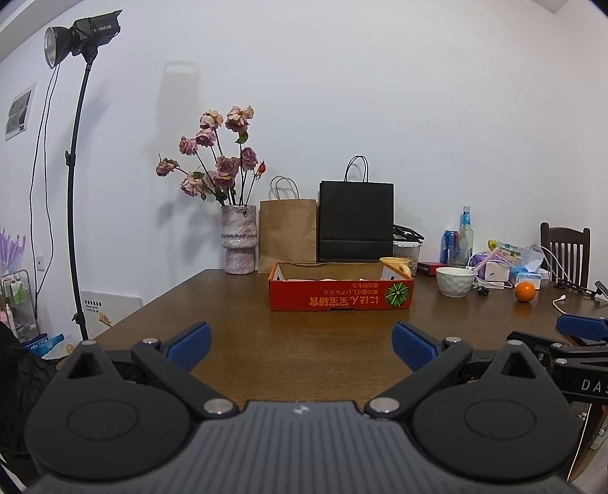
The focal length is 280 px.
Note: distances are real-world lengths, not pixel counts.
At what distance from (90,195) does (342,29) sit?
138.6cm

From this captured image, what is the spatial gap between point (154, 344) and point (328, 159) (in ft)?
3.335

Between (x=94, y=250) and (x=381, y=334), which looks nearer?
(x=381, y=334)

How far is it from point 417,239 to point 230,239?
650mm

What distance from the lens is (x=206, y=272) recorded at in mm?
1003

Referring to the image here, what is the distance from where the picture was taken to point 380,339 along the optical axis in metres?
0.478

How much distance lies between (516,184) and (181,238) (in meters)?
1.484

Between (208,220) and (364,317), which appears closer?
(364,317)

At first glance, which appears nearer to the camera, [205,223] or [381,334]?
[381,334]

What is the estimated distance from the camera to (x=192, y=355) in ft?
0.373

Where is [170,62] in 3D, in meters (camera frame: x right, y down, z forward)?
(-0.602, -0.869, 0.967)

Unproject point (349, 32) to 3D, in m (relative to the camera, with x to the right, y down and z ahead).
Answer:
(0.196, -0.945, 0.928)

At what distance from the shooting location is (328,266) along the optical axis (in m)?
0.833

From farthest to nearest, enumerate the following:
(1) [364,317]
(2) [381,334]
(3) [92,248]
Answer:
(3) [92,248]
(1) [364,317]
(2) [381,334]

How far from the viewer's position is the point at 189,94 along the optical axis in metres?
0.992

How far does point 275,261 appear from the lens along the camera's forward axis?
1.009m

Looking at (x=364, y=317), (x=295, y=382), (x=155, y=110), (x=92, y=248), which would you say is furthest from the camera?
(x=92, y=248)

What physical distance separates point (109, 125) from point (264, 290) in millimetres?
1100

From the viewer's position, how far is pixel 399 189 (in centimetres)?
102.7

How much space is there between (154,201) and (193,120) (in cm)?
37.6

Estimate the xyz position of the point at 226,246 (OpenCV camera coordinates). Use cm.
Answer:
(-26.7, -2.5, 96.2)

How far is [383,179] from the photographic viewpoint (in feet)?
3.359

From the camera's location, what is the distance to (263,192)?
104.6 cm
